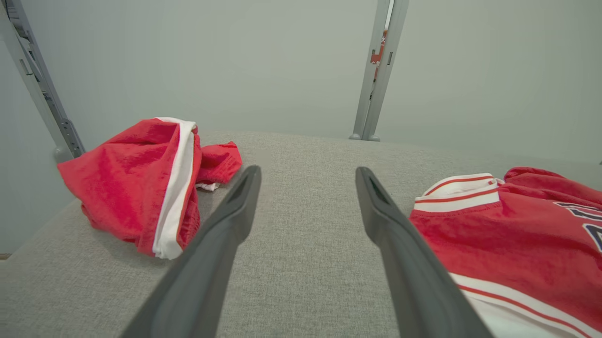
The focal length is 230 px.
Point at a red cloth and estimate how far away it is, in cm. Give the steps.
Pixel: (131, 183)
Opposite edges: (105, 231), (181, 120)
Span in pixels = √((181 - 105)² + (231 - 120)²) = 135 px
Real span ≈ 11.5 cm
Depth = focal length · real span / span in pixels = 230 · 11.5 / 135 = 19.6 cm
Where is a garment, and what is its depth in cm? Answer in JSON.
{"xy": [508, 234], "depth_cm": 19.3}
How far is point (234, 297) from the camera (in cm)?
18.2
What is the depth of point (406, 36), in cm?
61.5
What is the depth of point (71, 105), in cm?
72.7
